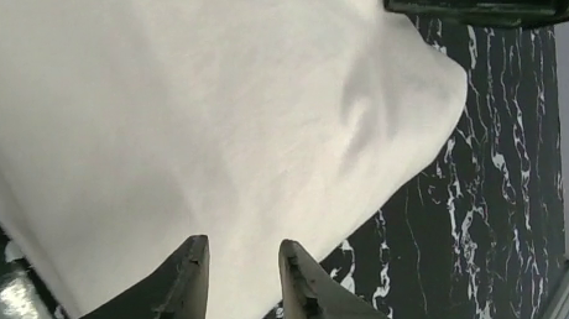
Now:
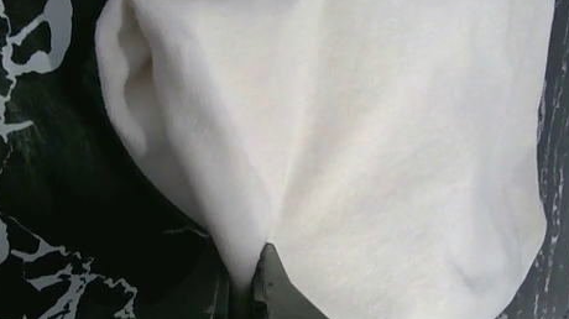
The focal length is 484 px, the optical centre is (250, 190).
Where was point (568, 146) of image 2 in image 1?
[519, 77]
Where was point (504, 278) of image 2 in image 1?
[412, 161]
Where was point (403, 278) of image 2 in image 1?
[279, 135]
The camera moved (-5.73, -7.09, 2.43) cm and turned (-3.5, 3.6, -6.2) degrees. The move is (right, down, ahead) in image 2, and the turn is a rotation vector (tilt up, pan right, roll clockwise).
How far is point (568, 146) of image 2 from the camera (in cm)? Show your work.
Match in image 1: (519, 77)
Lens distortion: small
Without the rotation = (519, 77) rotated by (3.5, -3.6, 6.2) degrees = (496, 77)
Parallax in x = 496 - 568 = -72 px
Pixels from centre = 496 - 250 = 246 px
Depth = (focal length * move right - pixels from centre * move ahead) / parallax = (484 * (-5.73) - 246 * 2.43) / (-72) = (-2773.32 - 597.78) / (-72) = -3371.1 / (-72) = 46.8 cm
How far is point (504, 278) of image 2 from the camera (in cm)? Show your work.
Match in image 1: (412, 161)
Lens distortion: small
Without the rotation = (412, 161) rotated by (3.5, -3.6, 6.2) degrees = (383, 148)
Parallax in y = 148 - 278 = -130 px
Pixels from centre = 148 - 190 = -42 px
Depth = (focal length * move down - pixels from centre * move ahead) / parallax = (484 * (-7.09) - (-42) * 2.43) / (-130) = (-3431.56 - (-102.06)) / (-130) = -3329.5 / (-130) = 25.6 cm
